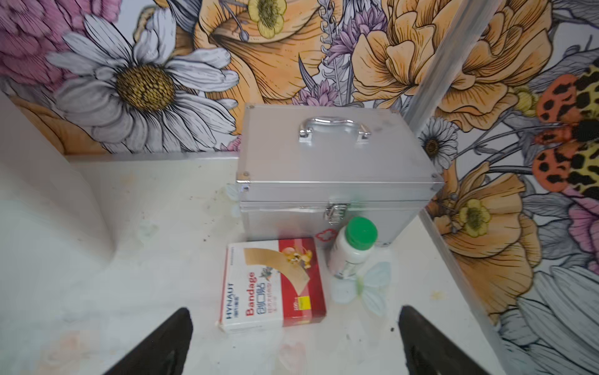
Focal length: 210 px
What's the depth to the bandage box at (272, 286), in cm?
28.0

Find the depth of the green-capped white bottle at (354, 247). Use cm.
27.1

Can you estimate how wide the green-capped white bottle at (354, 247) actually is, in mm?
47

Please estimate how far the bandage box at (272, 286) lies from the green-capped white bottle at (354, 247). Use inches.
4.7

